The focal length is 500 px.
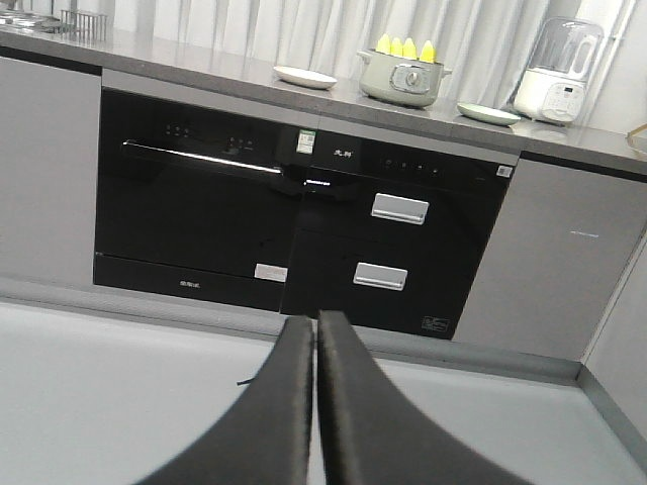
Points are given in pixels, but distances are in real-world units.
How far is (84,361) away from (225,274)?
457mm

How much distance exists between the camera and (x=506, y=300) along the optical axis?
163.5 cm

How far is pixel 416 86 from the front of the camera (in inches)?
56.74

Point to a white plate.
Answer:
[304,77]

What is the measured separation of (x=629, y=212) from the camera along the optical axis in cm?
151.5

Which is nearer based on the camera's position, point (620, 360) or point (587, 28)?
point (620, 360)

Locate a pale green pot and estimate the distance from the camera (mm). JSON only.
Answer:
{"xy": [403, 80], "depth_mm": 1434}

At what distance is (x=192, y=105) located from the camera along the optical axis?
1.359 m

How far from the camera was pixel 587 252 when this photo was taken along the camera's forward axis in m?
1.567

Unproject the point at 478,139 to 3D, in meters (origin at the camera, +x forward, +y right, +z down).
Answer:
(1.411, 0.472, -0.230)

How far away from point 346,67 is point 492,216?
2.753ft

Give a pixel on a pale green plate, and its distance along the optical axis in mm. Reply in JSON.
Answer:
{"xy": [487, 113], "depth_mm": 1634}

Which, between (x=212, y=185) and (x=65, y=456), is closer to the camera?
(x=65, y=456)

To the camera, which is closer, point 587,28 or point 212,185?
point 212,185

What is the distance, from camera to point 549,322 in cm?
167.4

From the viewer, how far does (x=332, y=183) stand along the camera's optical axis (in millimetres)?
1461

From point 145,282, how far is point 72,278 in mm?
219

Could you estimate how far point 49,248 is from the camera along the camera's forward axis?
1505 millimetres

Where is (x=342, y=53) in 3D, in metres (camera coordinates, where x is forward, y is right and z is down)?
(1.929, 0.120, -0.650)

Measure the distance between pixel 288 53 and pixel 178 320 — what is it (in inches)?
42.10
